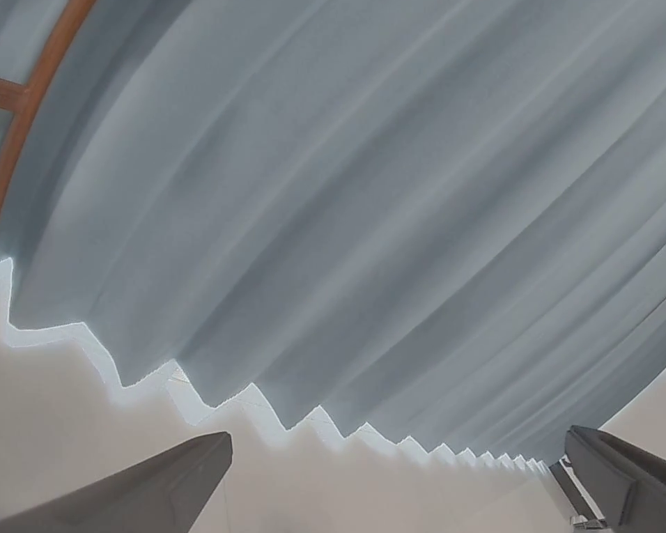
Euclidean distance the surface at [384, 348] to the surface at [432, 407] (meters): 0.42
the surface at [384, 348] depth value (meters): 0.70
lens-to-surface at [609, 102] distance (meters): 0.52
3D dist the surface at [168, 78] to the surface at [113, 380] (meters): 0.53
the surface at [113, 380] z distance from camera (meters): 0.62
the surface at [316, 178] depth (meters): 0.56
camera-to-surface at [432, 407] distance (meters): 0.98
